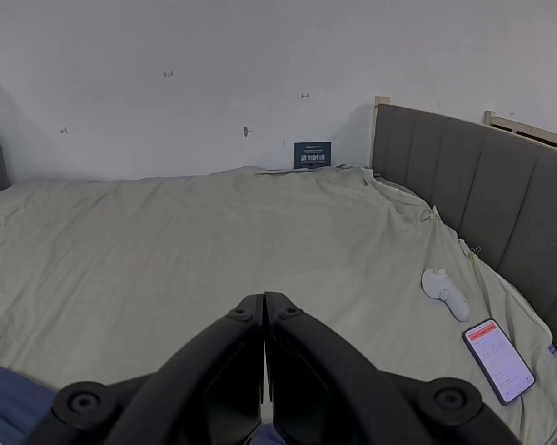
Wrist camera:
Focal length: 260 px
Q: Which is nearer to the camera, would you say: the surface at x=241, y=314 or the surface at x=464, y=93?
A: The surface at x=241, y=314, by the look of it.
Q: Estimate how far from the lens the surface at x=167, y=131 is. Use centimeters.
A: About 105 cm.
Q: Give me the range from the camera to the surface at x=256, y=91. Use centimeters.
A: The depth is 101 cm.
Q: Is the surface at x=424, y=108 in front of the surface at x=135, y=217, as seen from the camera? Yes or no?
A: no
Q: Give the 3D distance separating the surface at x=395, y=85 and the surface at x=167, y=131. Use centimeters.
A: ~111 cm
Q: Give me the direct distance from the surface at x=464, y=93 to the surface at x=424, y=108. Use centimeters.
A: Close to 31 cm.
